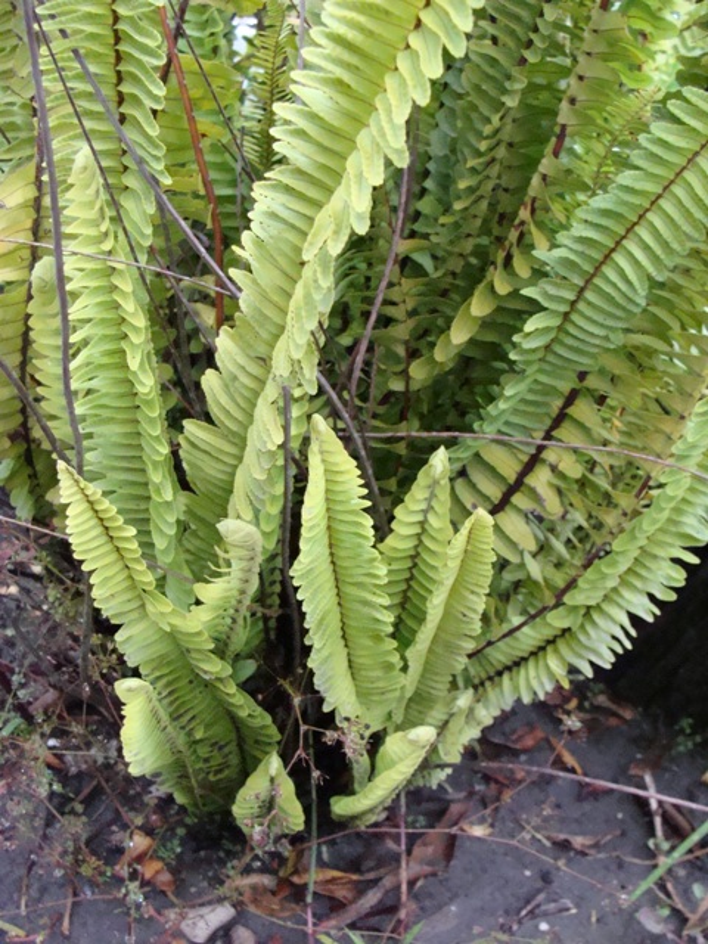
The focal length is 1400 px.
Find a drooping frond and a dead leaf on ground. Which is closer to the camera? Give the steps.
Drooping frond: at (118, 373), depth ≈ 94.1 cm
Dead leaf on ground: at (337, 882), depth ≈ 113.2 cm
Comparison: 94.1 < 113.2
Closer to the camera: drooping frond
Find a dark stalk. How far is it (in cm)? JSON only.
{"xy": [289, 531], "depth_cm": 103.8}
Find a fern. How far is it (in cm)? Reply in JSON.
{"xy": [165, 664], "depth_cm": 98.1}
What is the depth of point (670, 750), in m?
1.28
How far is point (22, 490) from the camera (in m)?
1.10
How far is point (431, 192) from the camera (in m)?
1.09
